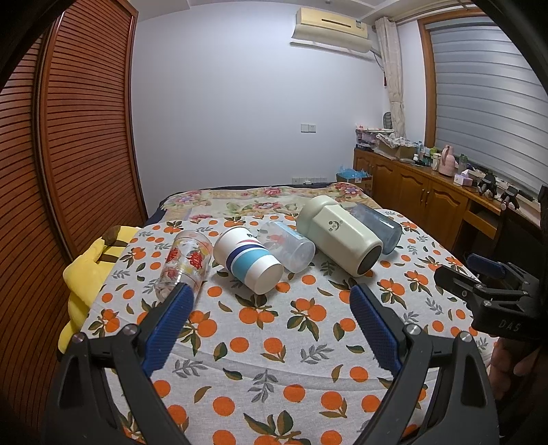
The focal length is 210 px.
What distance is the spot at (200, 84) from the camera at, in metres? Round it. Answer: Looks like 1.62 m.
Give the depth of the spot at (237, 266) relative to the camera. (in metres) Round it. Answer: About 0.26 m from the camera.
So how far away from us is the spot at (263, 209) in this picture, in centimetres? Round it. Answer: The depth is 117 cm.
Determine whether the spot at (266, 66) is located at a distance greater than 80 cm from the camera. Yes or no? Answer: yes
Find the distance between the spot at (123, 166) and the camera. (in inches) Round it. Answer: It's about 36 in away.
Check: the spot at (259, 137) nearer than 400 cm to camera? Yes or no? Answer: yes
